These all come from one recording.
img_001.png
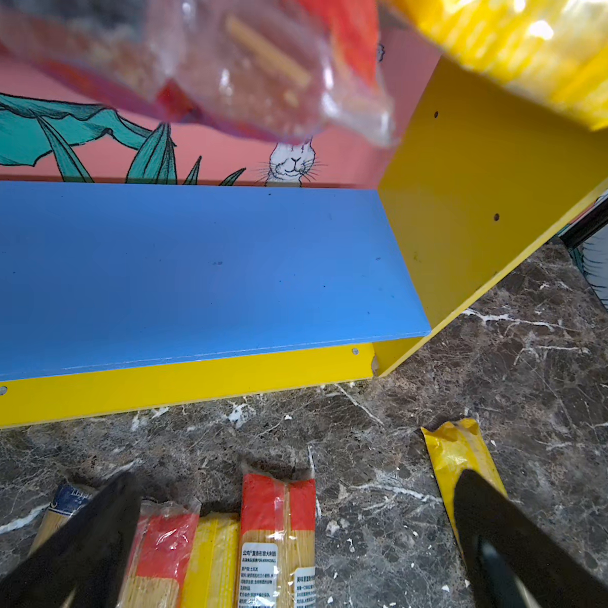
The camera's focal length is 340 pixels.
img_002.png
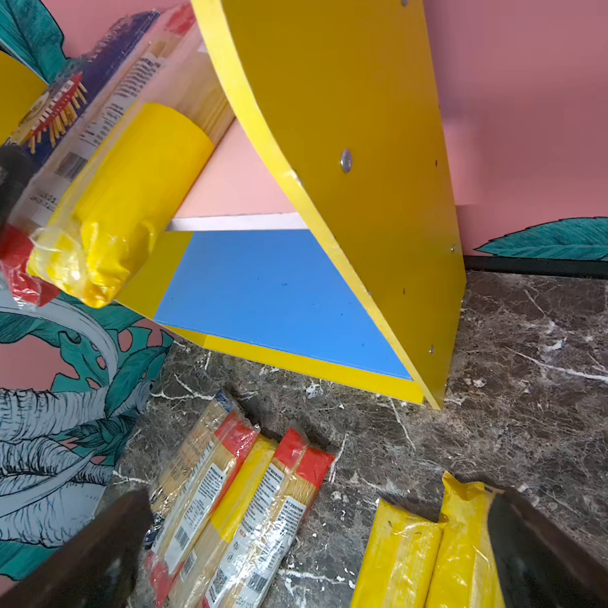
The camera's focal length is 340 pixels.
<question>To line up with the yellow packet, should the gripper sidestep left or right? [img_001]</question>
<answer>left</answer>
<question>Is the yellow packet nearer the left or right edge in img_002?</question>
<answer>right</answer>
